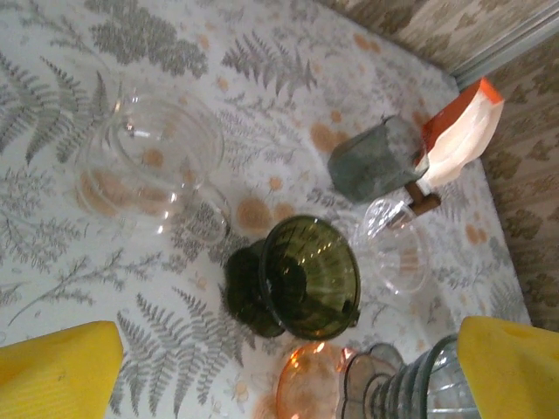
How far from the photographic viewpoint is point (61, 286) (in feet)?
0.82

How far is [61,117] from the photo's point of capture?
28.7 centimetres

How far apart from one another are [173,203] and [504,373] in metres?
0.29

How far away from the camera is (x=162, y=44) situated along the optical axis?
1.208 ft

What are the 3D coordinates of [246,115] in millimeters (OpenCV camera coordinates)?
(-43, -113, 406)

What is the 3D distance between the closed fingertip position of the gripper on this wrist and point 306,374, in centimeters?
28.1

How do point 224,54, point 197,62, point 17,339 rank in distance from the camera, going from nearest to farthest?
point 17,339
point 197,62
point 224,54

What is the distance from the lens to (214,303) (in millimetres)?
313

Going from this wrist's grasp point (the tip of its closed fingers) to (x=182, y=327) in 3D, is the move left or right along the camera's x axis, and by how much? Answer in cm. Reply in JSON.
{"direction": "left", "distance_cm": 8.8}

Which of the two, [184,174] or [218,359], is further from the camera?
[184,174]

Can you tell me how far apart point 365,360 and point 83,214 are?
0.842ft

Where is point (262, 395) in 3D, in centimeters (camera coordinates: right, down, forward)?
(-1.8, 17.1, 31.1)

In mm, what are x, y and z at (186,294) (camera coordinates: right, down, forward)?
(-85, 75, 301)

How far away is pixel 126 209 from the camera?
0.29 m

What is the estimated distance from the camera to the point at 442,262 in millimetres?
545

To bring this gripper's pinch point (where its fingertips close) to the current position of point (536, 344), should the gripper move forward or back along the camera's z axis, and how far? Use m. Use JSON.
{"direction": "back", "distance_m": 0.022}

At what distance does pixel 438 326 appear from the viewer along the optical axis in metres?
0.49

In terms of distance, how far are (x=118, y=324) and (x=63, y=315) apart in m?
0.04

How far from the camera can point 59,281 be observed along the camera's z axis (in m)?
0.25

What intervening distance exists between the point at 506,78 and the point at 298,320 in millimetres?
815

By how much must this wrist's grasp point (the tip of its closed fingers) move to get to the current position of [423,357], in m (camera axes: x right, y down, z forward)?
(0.090, 0.062, 0.126)

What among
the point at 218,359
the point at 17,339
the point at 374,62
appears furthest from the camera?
the point at 374,62

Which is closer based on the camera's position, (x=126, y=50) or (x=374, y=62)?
(x=126, y=50)

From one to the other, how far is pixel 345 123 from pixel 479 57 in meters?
0.53

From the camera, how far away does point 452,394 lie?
0.22 m

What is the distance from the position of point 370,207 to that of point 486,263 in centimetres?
41.3

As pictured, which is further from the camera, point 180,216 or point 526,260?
point 526,260
